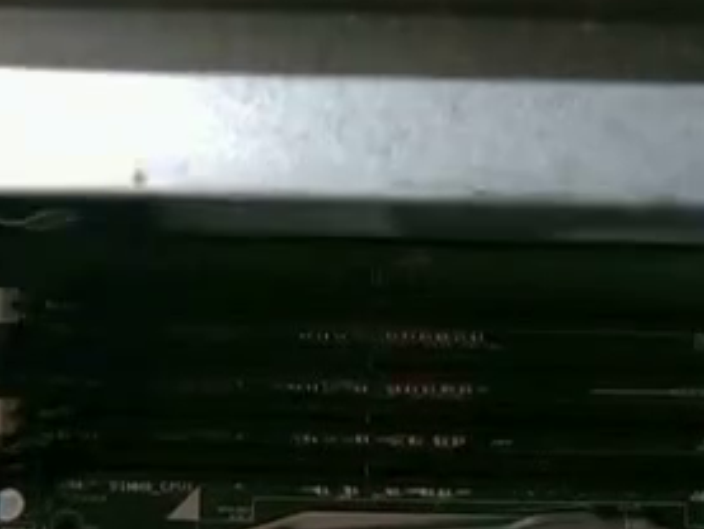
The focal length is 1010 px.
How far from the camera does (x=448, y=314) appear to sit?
200 mm

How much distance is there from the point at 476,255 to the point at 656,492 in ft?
0.193

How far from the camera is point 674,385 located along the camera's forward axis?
19.2 cm

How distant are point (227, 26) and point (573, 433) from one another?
0.156 meters

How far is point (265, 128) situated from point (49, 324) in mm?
165

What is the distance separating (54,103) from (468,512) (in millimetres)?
158

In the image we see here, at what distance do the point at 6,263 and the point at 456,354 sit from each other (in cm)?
9.1

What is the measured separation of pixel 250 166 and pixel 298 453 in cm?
15.4

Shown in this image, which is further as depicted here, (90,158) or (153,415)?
(153,415)

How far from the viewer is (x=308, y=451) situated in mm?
203

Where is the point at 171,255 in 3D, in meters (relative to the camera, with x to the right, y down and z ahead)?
(-0.035, -0.002, 0.209)

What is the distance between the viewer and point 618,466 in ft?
0.636

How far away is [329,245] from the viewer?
0.204 metres

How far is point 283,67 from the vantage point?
0.054m

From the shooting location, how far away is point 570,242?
7.77 inches

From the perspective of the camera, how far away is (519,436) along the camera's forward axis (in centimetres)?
19.7

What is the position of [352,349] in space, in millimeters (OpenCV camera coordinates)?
(0, 17, 202)

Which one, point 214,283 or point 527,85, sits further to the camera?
point 214,283

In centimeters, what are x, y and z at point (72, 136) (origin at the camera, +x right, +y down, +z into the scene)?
(-1.4, -0.7, 5.5)

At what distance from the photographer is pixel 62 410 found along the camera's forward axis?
20.7 cm

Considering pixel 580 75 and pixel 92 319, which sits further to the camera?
pixel 92 319
